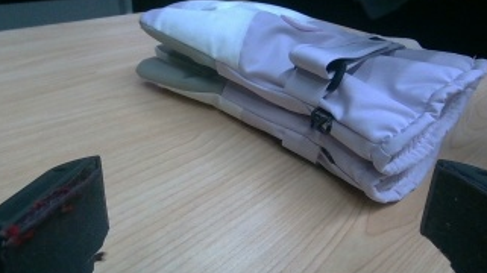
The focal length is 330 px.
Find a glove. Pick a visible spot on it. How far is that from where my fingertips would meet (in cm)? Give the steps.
Where the fingertips would meet: pixel (261, 181), depth ≈ 11.4 cm
Glove: pixel (360, 99), depth ≈ 16.8 cm
Ahead = object depth − fingertip depth = 16.8 − 11.4 = 5.4 cm
Right of the fingertips ≈ 5.5 cm
Down from the fingertips ≈ -3.8 cm
Straight-line distance = √(ahead² + right² + down²) = √(5.4² + 5.5² + (-3.8)²) = 8.6 cm
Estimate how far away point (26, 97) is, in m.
0.270
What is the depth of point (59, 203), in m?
0.066
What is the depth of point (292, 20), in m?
0.220
